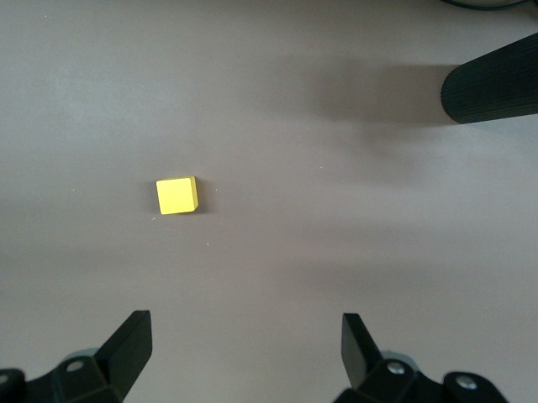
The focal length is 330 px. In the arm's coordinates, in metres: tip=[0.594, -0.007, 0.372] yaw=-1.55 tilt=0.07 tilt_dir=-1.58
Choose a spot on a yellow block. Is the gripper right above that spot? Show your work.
Yellow block: at (178, 196)
Where the gripper would land: (247, 212)
Offset right in the picture ≈ -0.098 m
Offset up in the picture ≈ 0.034 m
Picture right, in the arm's axes = (cos(yaw), sin(yaw)) = (cos(-1.55), sin(-1.55)) = (0.021, -1.000)
Picture up, in the arm's axes = (-sin(yaw), cos(yaw)) = (1.000, 0.021)
Move = offset right × picture right + offset up × picture up = -0.098 × (0.021, -1.000) + 0.034 × (1.000, 0.021) = (0.032, 0.099) m
Target = tip + move = (0.594, -0.007) + (0.032, 0.099) = (0.626, 0.092) m
Distance to move = √(0.032² + 0.099²) = 0.104 m
Lined up (within 0.02 m)? 0.104 ≥ 0.02, so no
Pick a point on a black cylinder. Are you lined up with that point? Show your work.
Black cylinder: at (492, 87)
Where the gripper would land: (247, 212)
Offset right in the picture ≈ 0.308 m
Offset up in the picture ≈ 0.171 m
Picture right, in the arm's axes = (cos(yaw), sin(yaw)) = (cos(-1.55), sin(-1.55)) = (0.021, -1.000)
Picture up, in the arm's axes = (-sin(yaw), cos(yaw)) = (1.000, 0.021)
Move = offset right × picture right + offset up × picture up = 0.308 × (0.021, -1.000) + 0.171 × (1.000, 0.021) = (0.177, -0.304) m
Target = tip + move = (0.594, -0.007) + (0.177, -0.304) = (0.771, -0.311) m
Distance to move = √(0.177² + (-0.304)²) = 0.352 m
Lined up (within 0.02 m)? 0.352 ≥ 0.02, so no
